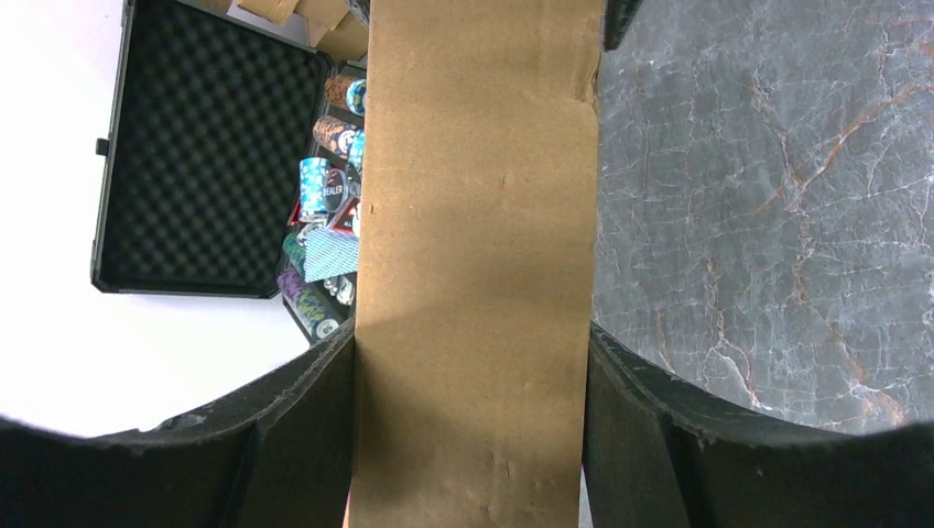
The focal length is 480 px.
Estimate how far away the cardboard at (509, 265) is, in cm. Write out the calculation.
Actual size ≈ 5.8 cm
Edges: (360, 258), (591, 269)
Size in the image = √((591 − 360)² + (269 − 258)²) = 231 px
Distance from the camera = focal length × actual size / size in the image = 480 × 5.8 / 231 = 12.1 cm
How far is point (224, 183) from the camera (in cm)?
57.0
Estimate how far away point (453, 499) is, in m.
0.120
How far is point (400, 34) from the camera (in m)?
0.121
